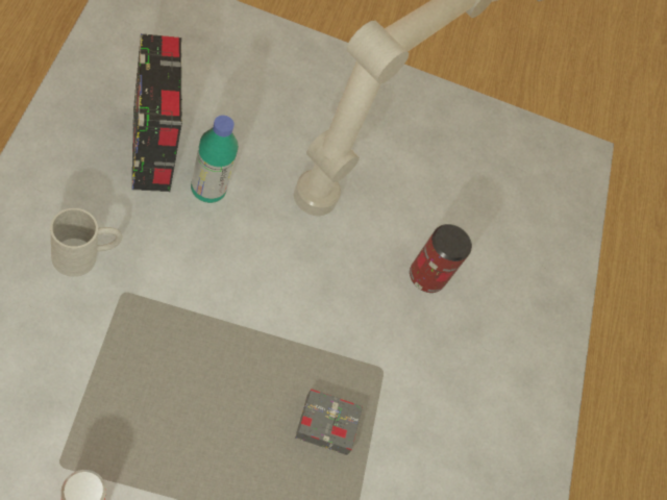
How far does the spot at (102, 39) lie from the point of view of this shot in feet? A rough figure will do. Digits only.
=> 5
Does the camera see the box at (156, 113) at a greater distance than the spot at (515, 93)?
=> No
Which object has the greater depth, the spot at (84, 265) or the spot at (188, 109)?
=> spot at (188, 109)
